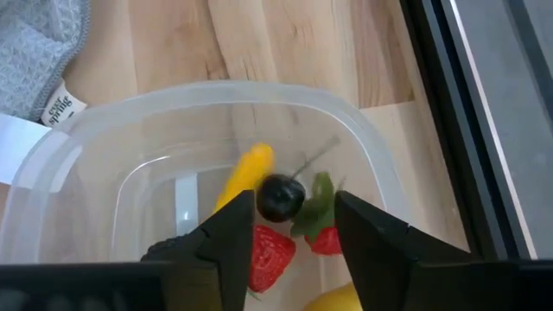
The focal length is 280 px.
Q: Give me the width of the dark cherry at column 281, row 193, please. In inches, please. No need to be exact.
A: 1 in
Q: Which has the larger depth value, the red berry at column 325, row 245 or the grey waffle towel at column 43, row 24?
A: the grey waffle towel
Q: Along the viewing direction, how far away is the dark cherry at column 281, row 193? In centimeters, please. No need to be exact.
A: 14 cm
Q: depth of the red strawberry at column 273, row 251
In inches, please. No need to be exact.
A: 5 in
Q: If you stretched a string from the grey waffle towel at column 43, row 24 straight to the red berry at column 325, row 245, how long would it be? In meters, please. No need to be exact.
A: 0.21 m
